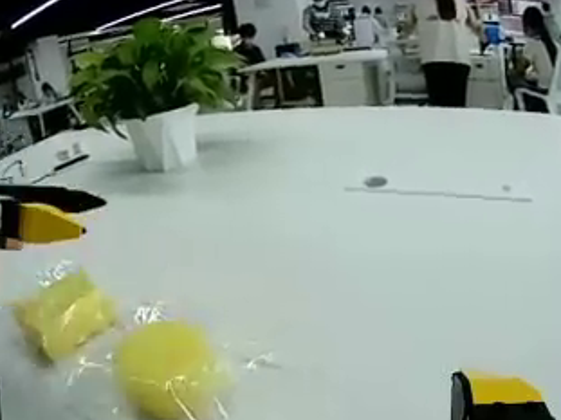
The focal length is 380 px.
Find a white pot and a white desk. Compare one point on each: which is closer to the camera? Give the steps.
White pot: pixel (161, 141), depth ~ 77.4 cm
White desk: pixel (515, 273), depth ~ 30.5 cm
Depths: 30.5 < 77.4
Closer to the camera: white desk
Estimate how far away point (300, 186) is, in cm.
60.3
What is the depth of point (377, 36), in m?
4.671
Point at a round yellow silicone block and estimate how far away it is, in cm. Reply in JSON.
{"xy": [165, 370], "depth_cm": 25.8}
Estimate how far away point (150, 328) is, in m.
0.300
